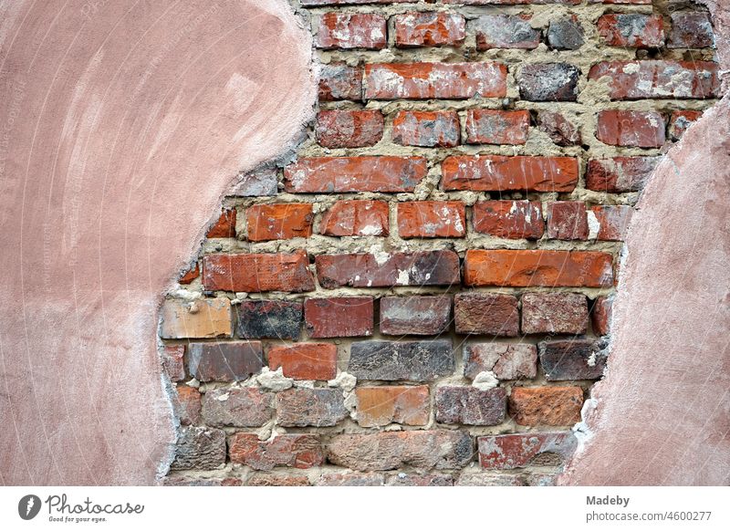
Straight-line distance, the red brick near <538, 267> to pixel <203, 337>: 0.57 m.
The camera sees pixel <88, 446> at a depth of 1.71 m.
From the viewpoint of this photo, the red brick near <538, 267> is 1.71 m away.
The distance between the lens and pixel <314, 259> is 1.71 m.
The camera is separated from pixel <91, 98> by 1.72 m.
